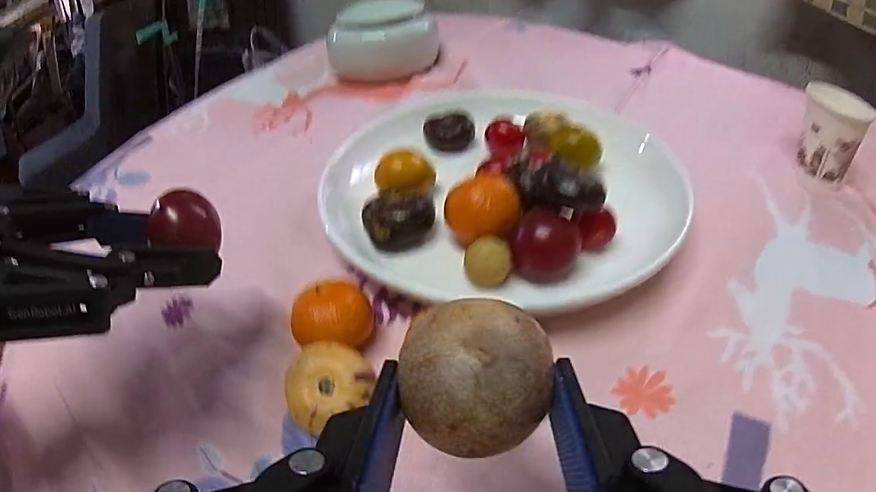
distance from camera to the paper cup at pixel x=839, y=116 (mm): 299
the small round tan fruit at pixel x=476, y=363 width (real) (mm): 36
